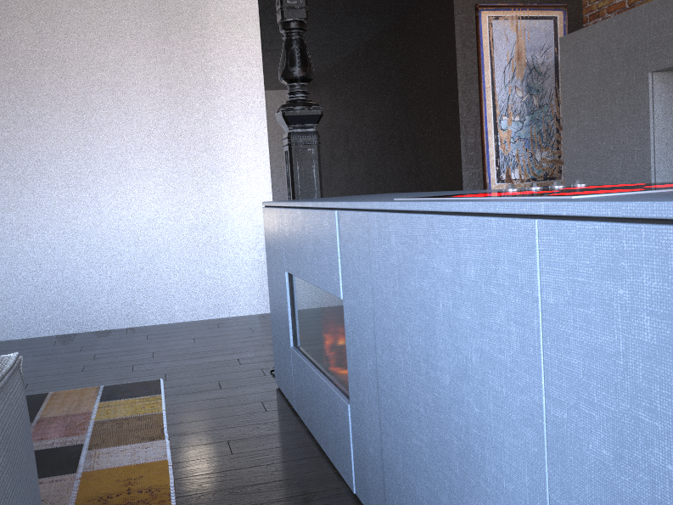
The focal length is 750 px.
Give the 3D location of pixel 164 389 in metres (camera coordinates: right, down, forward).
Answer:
(-0.80, 0.64, 3.52)

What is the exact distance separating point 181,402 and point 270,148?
8.42 m

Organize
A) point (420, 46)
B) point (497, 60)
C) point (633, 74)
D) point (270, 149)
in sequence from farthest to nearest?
1. point (270, 149)
2. point (420, 46)
3. point (497, 60)
4. point (633, 74)

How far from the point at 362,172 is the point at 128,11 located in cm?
387

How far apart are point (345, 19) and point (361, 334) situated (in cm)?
549

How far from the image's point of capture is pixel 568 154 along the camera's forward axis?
16.8 feet

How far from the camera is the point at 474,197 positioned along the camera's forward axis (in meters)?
1.33

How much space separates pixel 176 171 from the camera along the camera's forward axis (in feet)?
17.5

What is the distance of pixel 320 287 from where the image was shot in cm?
233

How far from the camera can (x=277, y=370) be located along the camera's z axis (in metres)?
3.34

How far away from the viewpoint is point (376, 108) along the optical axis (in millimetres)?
7877

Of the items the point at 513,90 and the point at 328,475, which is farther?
the point at 513,90

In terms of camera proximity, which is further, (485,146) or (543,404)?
(485,146)

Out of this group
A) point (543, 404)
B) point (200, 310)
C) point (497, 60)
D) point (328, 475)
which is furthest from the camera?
point (497, 60)

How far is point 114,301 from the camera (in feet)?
17.4

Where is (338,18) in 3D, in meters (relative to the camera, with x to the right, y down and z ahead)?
(0.02, -2.12, 6.83)

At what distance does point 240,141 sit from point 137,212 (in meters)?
0.88

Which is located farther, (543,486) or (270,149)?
(270,149)

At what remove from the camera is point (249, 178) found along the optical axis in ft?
18.0

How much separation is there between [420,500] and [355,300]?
1.86 feet

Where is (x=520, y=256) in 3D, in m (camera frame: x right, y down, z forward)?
(0.26, 0.01, 1.04)

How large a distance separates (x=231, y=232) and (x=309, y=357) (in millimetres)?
2895

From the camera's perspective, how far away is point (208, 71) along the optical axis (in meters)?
5.35
